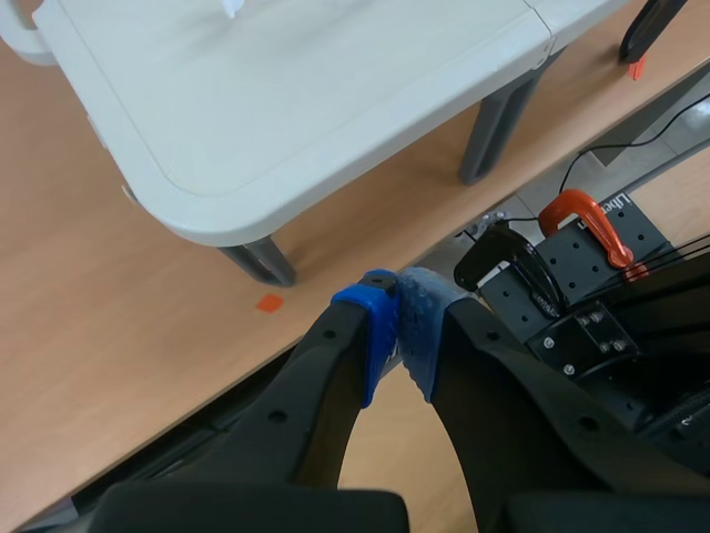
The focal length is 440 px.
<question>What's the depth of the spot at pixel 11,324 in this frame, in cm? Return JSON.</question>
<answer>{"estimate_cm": 48.0}</answer>
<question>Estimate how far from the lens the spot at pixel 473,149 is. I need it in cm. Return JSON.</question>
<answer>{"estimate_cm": 41.7}</answer>
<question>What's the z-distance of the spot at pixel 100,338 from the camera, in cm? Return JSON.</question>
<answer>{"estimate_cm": 47.4}</answer>
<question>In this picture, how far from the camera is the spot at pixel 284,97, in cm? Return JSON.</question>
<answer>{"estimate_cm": 27.1}</answer>
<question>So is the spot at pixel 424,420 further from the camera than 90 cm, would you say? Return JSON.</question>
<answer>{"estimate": false}</answer>
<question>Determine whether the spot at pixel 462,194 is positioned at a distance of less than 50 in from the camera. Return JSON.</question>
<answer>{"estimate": true}</answer>
